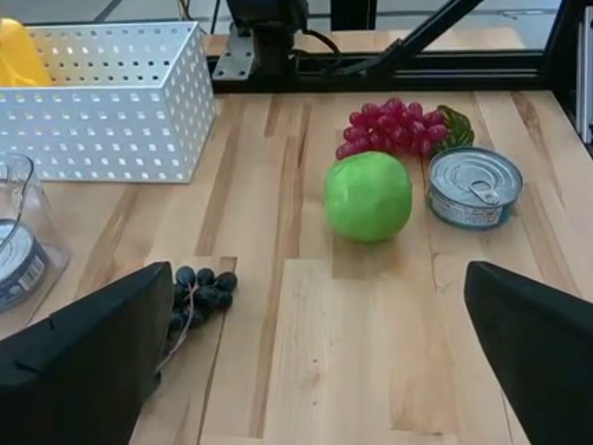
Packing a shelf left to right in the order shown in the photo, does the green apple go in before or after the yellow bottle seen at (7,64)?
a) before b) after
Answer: b
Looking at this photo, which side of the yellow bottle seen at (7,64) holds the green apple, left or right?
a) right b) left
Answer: a
